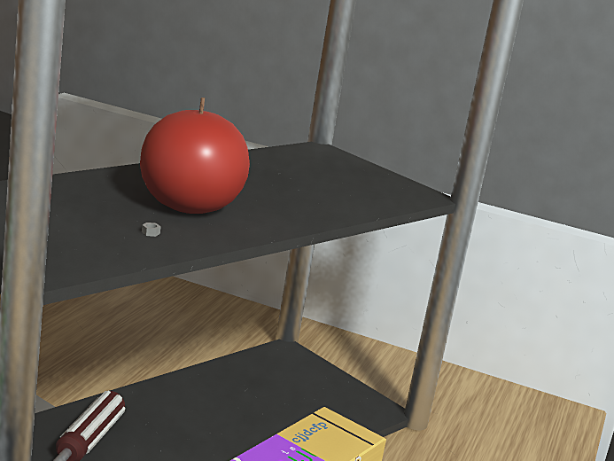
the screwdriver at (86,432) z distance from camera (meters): 0.721
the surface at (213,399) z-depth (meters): 0.827
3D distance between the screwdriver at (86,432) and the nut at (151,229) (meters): 0.177
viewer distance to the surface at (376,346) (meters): 0.978
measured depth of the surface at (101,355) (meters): 0.881
